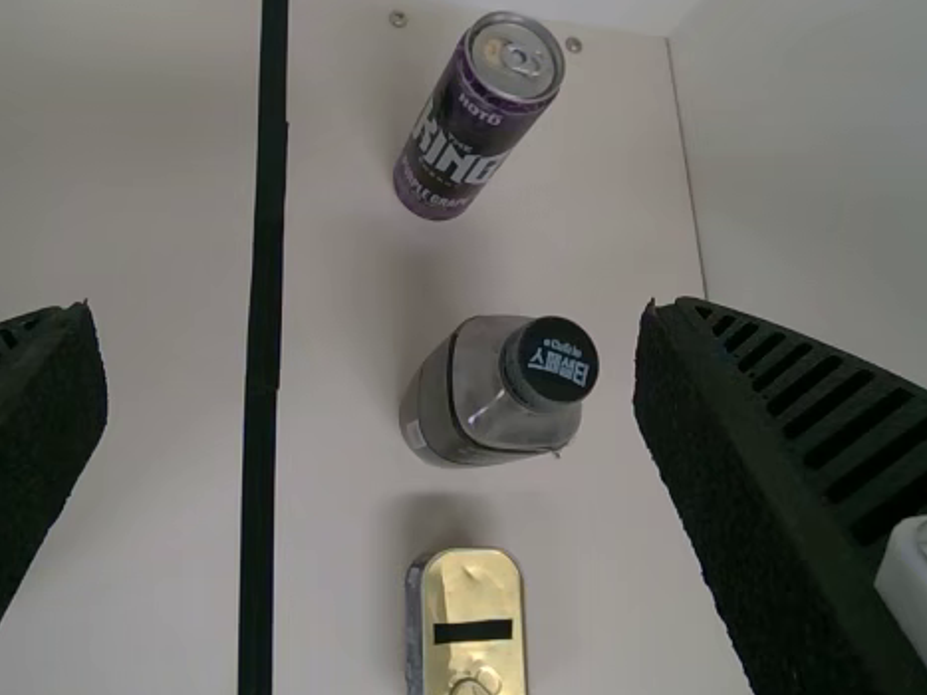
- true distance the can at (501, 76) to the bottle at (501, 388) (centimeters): 15.7
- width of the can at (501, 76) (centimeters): 5.4
